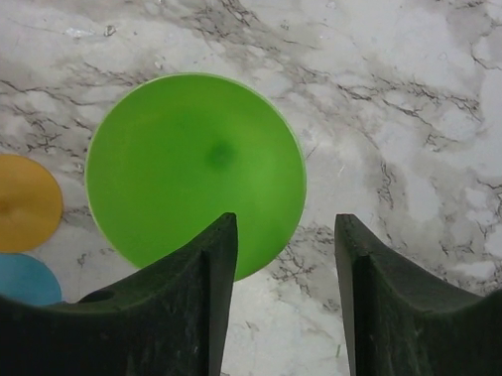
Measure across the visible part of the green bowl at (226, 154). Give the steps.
Real size ≈ 8.1 cm
Edge pixels: (88, 159), (305, 187)
Size in the image = √((305 - 88)² + (187 - 159)²) = 219 px
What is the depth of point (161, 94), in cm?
15.3
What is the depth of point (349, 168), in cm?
32.7
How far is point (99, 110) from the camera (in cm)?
29.3
